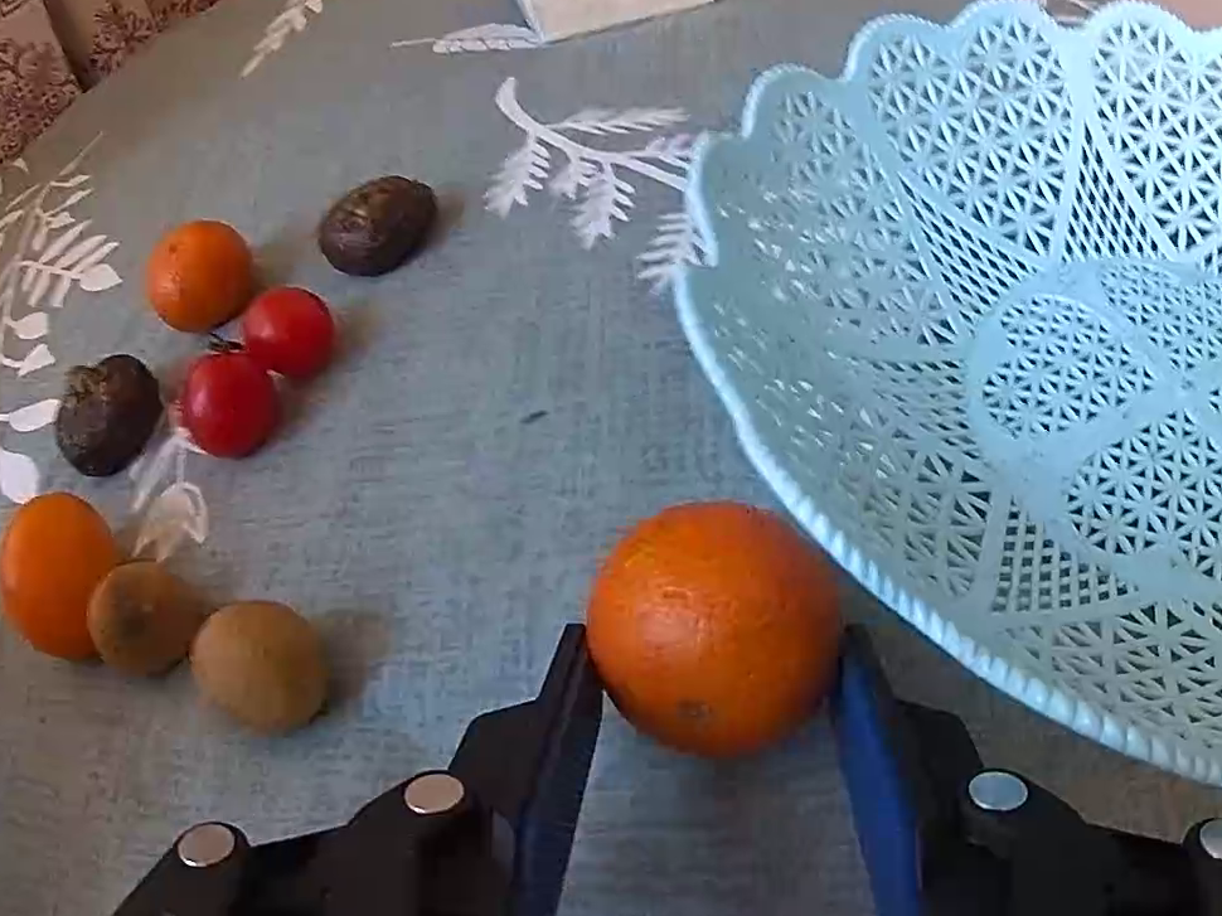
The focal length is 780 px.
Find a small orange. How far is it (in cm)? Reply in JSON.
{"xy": [713, 620], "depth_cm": 10.2}
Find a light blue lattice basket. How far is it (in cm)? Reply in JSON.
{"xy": [1196, 393], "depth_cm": 15.7}
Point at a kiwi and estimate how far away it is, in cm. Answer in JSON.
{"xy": [258, 660], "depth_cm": 12.6}
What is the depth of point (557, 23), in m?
0.33
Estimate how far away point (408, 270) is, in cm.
23.0
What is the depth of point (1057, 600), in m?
0.13
